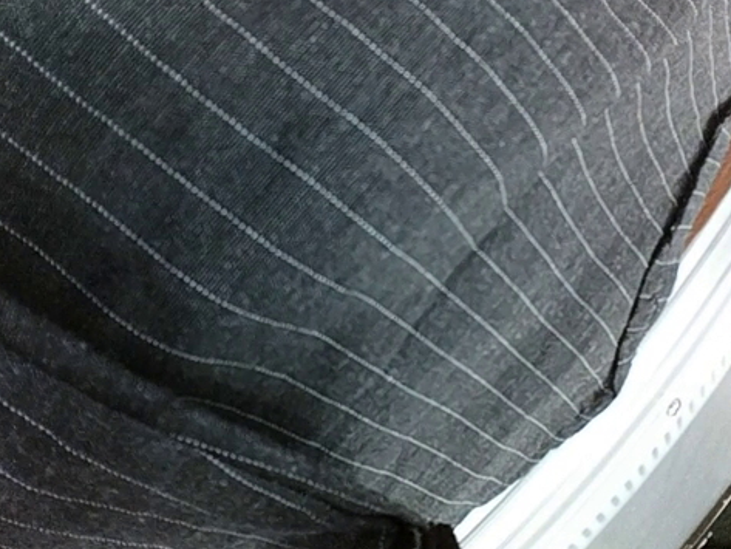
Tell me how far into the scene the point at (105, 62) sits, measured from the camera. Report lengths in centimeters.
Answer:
6.7
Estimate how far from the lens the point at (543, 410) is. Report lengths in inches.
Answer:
5.7
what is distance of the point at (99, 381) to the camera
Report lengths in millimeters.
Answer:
82
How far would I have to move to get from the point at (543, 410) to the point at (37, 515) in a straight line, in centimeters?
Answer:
13.3
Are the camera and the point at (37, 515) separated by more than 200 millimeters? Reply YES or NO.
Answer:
NO
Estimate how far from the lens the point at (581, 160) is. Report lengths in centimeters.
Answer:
11.7
